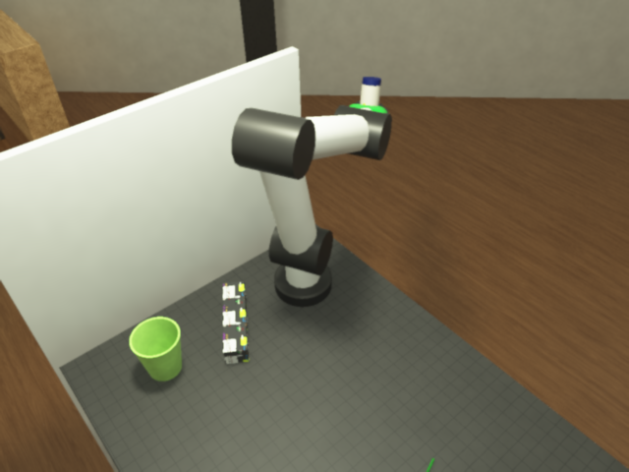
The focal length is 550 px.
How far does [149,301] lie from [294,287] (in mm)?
328

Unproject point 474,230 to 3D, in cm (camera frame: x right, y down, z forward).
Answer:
(70.5, -2.4, 243.9)

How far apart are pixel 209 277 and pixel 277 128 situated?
0.579 meters

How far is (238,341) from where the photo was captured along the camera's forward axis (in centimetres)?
107.2

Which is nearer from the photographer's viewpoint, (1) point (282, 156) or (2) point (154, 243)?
(1) point (282, 156)

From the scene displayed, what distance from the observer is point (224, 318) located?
1.115 m

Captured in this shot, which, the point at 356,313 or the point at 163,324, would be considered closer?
the point at 163,324

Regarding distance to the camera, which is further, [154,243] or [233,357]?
[154,243]

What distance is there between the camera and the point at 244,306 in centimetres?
113.7

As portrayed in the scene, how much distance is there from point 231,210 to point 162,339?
1.073 feet

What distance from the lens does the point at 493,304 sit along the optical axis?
2.129 meters

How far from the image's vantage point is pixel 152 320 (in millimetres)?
1043

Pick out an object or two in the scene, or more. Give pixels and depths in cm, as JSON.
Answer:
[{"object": "cup", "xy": [155, 343], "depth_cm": 107.4}, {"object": "box", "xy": [235, 323], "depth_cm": 110.5}]

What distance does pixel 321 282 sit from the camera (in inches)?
46.71

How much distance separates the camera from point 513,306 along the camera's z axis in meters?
2.120

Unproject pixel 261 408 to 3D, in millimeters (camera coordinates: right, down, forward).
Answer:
(-96, 315, 1009)

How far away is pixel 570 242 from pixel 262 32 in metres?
1.578

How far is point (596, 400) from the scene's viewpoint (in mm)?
1820
